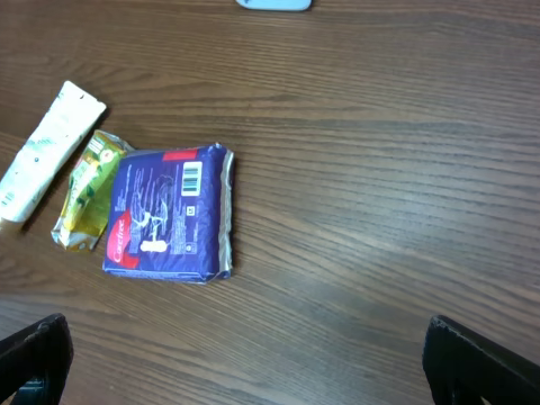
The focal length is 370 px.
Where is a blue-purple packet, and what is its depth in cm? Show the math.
Pixel: (170, 215)
Opposite edges: (167, 280), (169, 151)
Apparent span = √((169 − 167)² + (280 − 151)²) = 129 px
Actual span ≈ 12.3 cm
Distance from the camera = focal length × actual span / apparent span = 370 × 12.3 / 129 = 35.3 cm
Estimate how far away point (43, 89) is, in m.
0.511
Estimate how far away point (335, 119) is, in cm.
35.8
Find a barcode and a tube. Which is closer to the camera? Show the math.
Barcode: at (192, 167), depth ≈ 34.4 cm
Tube: at (66, 123), depth ≈ 44.9 cm
Comparison: 34.4 < 44.9
Answer: barcode
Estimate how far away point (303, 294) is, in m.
0.348
